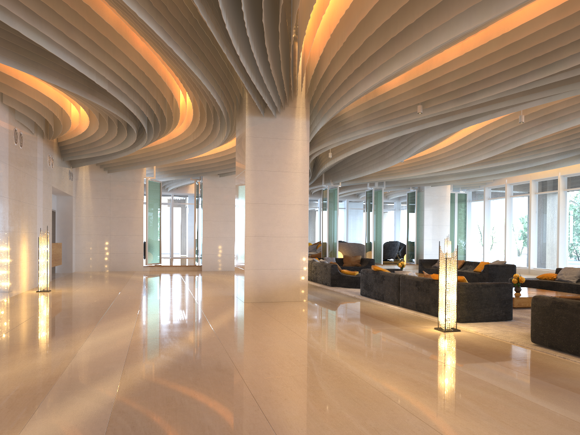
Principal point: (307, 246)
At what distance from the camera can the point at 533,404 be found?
3.69 meters

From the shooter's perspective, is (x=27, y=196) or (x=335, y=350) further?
(x=27, y=196)

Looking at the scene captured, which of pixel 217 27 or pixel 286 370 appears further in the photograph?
pixel 217 27

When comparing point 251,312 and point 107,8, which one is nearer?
point 107,8

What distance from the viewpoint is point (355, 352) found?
17.7ft

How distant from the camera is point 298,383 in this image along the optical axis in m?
4.19

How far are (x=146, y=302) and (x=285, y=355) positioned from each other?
5.00 m

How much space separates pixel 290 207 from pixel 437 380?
590cm

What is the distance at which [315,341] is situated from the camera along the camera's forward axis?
19.4 feet

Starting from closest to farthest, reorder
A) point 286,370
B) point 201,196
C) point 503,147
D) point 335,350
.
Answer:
point 286,370 < point 335,350 < point 503,147 < point 201,196

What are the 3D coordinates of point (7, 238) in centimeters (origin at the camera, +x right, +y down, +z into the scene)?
(-580, -15, 970)

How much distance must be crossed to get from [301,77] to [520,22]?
4438 millimetres

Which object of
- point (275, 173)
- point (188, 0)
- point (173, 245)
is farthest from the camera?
point (173, 245)

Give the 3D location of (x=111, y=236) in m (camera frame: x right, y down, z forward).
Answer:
(-7.03, -0.36, 18.00)

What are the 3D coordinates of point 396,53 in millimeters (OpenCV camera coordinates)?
(1205, -2601, 6770)

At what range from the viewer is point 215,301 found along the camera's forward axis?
9689mm

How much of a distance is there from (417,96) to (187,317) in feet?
18.2

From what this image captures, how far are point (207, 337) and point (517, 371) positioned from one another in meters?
3.46

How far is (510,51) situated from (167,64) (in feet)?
16.7

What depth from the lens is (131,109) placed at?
9.14m

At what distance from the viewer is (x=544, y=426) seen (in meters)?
3.25

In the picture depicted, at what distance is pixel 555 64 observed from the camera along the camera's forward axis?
6.83 metres

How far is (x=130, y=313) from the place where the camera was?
26.1 feet
